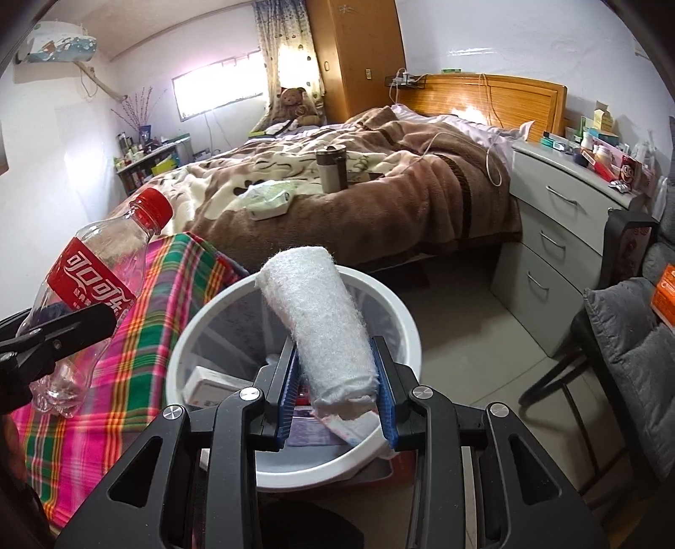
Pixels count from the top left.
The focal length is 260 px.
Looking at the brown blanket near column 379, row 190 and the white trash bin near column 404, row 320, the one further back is the brown blanket.
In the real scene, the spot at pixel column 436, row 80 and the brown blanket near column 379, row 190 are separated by 127 centimetres, point to point.
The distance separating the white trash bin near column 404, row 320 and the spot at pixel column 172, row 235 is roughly 48 centimetres.
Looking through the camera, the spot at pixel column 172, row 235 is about 46 centimetres away.
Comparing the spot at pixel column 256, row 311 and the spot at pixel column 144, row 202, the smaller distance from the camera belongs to the spot at pixel column 144, row 202.
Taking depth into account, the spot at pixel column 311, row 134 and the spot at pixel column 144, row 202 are 157 centimetres apart.
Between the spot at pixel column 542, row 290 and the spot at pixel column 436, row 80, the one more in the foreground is the spot at pixel column 542, row 290.
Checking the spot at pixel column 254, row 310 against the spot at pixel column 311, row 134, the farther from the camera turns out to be the spot at pixel column 311, row 134.
